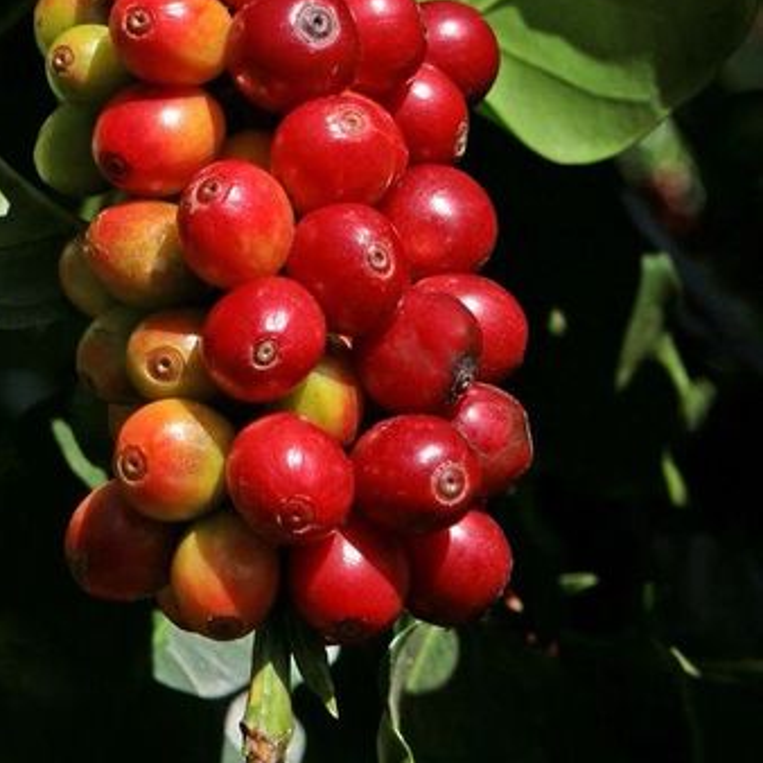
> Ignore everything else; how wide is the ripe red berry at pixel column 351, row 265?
13 millimetres
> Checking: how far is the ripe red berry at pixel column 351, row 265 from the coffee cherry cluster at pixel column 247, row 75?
24 millimetres
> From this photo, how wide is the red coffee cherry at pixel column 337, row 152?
13 millimetres
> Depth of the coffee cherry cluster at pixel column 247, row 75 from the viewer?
343 millimetres
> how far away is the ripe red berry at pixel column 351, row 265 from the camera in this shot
330 millimetres
